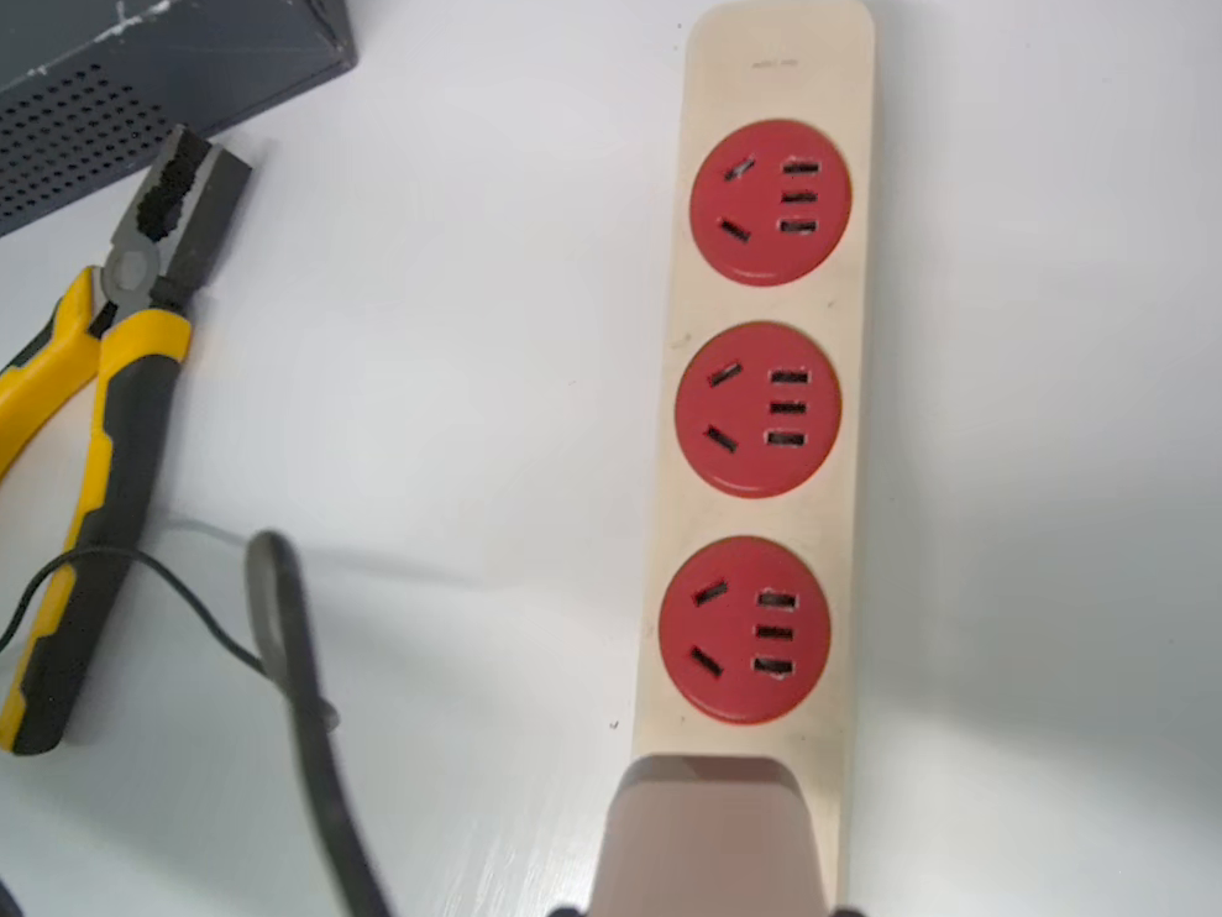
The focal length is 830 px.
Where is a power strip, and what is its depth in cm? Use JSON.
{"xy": [750, 557], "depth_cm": 17.9}
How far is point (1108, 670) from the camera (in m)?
0.187
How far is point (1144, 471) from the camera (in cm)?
19.1
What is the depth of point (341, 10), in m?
0.256
